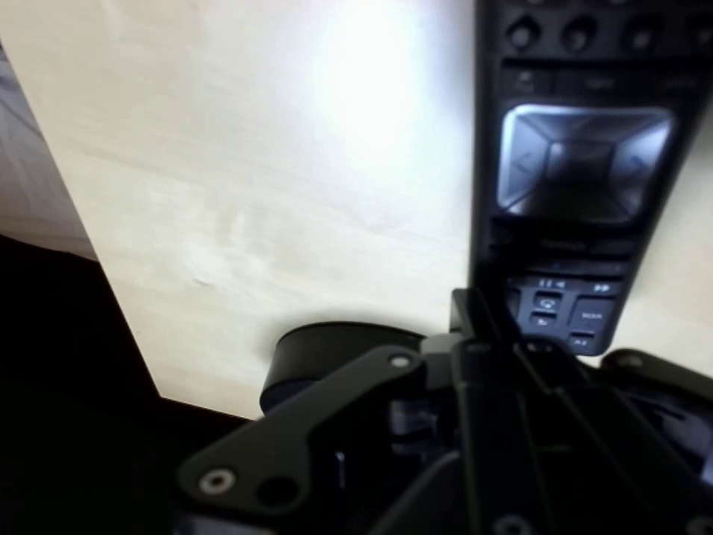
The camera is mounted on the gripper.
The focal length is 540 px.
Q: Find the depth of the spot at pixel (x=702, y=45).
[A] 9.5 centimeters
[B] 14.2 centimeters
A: [A]
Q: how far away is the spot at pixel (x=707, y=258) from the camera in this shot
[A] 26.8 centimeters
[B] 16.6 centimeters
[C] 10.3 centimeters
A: [B]
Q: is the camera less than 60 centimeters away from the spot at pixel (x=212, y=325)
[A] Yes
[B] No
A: [A]
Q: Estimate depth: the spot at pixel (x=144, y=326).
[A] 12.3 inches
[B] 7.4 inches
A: [A]
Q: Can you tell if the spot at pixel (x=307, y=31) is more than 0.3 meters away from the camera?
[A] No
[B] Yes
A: [A]
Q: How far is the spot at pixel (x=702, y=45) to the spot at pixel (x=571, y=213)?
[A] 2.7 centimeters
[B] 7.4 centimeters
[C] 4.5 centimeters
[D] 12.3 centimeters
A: [C]
